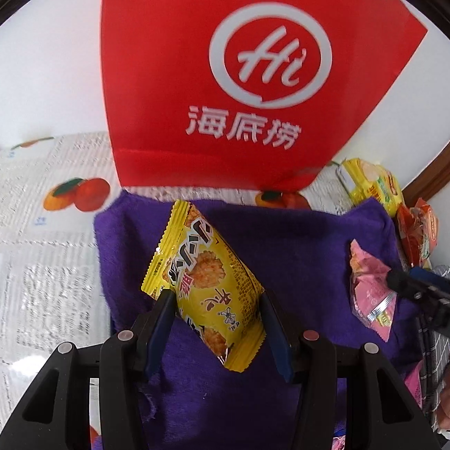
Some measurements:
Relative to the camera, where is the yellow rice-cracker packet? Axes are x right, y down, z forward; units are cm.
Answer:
(-0.4, 1.9, 9.6)
